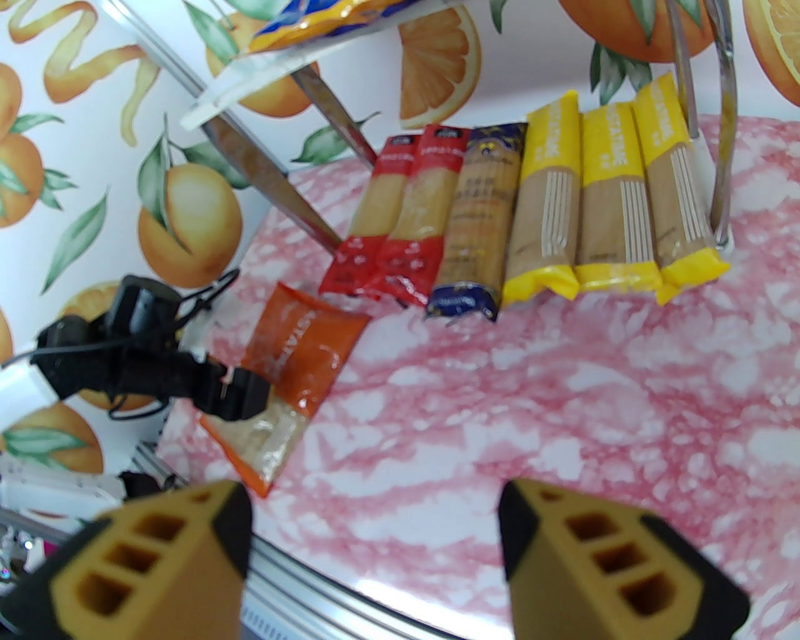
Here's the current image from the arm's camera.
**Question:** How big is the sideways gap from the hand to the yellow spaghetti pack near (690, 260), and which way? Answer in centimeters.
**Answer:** Taken left-right from the claw, the yellow spaghetti pack near (690, 260) is located 25.7 centimeters right.

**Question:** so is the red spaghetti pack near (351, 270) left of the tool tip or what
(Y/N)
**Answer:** Y.

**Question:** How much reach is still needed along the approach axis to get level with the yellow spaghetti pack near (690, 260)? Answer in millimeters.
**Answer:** The forward offset of the yellow spaghetti pack near (690, 260) from the gripper's fingertips along the gripper's pointing direction is 192 millimeters.

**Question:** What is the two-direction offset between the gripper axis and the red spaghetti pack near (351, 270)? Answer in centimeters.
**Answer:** To center the red spaghetti pack near (351, 270) on the tool axis, the gripper moves 2.9 centimeters left and 10.6 centimeters down.

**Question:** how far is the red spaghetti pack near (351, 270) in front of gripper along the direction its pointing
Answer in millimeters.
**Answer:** The approach-axis offset between the TCP and the red spaghetti pack near (351, 270) is 396 millimeters.

